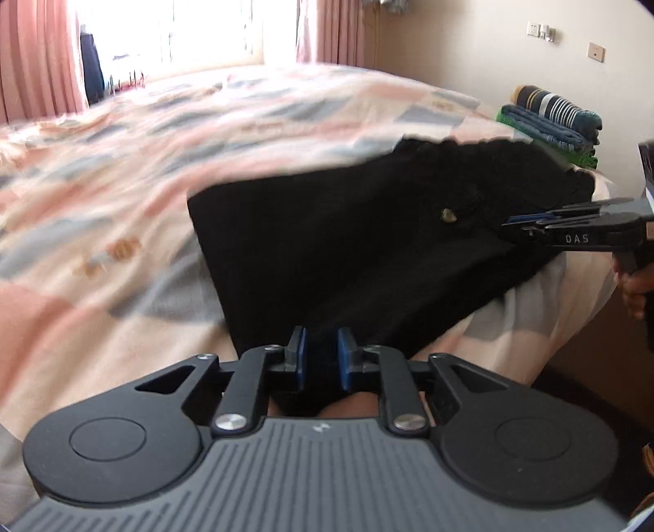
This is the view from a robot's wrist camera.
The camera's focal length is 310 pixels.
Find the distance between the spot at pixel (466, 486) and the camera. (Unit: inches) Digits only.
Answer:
1.5
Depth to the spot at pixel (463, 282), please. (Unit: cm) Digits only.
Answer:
19.3
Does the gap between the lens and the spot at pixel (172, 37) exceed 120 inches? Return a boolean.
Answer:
False
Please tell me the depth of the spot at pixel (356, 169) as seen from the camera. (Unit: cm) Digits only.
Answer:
30.0
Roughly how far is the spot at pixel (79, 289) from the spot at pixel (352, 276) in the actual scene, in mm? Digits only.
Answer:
224
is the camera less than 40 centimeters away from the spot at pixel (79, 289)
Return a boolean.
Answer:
True
